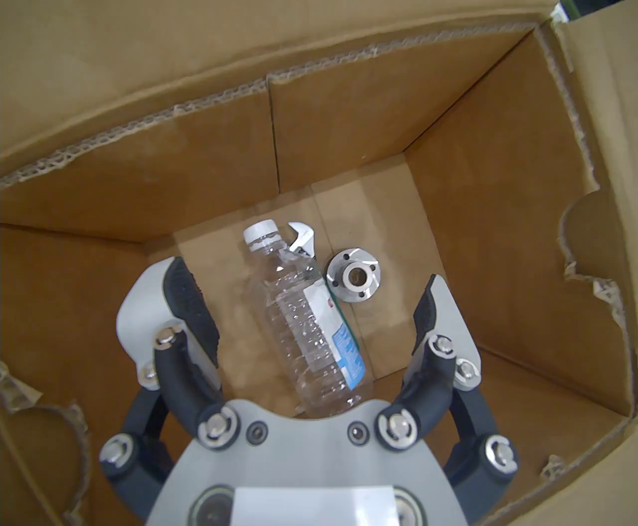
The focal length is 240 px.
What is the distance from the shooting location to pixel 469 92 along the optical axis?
0.545 ft

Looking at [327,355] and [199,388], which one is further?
[327,355]

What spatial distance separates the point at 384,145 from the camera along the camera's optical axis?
21.6 cm

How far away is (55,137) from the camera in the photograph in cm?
8.4

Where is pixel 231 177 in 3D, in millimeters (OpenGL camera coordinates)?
(-57, 63, -169)

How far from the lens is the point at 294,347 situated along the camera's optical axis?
19.3 cm

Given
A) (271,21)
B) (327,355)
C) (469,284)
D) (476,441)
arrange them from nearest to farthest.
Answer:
1. (476,441)
2. (271,21)
3. (327,355)
4. (469,284)

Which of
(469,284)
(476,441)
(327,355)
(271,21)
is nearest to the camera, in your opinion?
(476,441)

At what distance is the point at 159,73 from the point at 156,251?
0.190 m

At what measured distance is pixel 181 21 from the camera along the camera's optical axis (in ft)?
0.262

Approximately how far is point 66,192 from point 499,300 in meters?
0.312

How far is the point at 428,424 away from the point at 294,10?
5.92 inches

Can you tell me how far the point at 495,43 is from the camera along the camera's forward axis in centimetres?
11.6

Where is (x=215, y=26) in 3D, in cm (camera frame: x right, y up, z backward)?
(-3.6, 9.0, -8.3)

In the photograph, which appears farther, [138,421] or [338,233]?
[338,233]

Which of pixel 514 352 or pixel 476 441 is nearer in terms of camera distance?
pixel 476 441

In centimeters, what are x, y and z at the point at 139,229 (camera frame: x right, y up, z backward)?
(-14.4, 3.0, -19.6)

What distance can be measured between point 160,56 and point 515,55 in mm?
190

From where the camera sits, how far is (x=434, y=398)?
0.218 feet

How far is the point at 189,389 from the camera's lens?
67mm

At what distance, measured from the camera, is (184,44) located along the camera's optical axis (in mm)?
83

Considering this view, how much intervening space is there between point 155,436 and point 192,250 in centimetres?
19.3

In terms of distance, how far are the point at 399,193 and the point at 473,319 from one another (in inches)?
6.03
